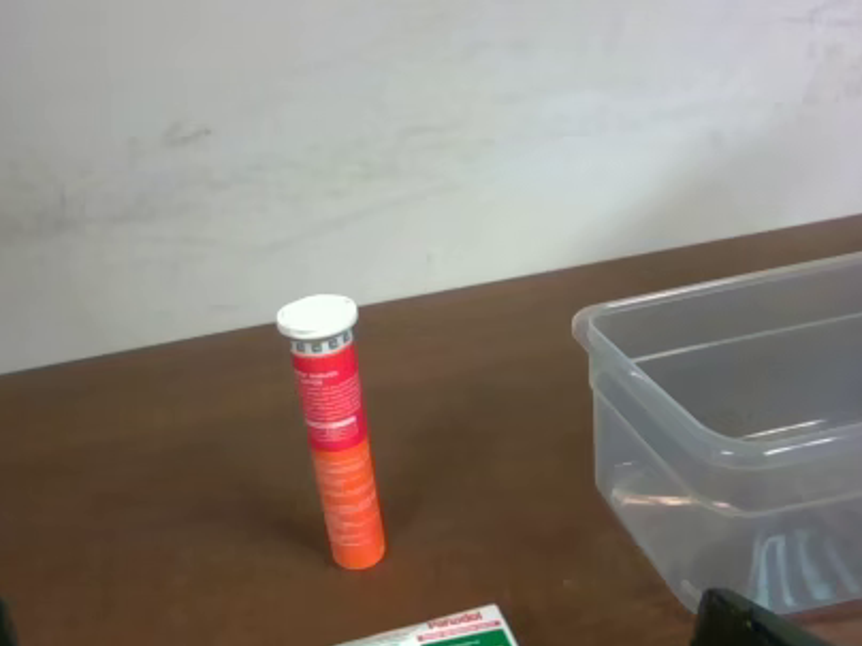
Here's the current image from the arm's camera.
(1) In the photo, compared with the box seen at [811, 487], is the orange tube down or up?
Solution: up
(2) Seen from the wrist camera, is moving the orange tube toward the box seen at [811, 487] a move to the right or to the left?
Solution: right
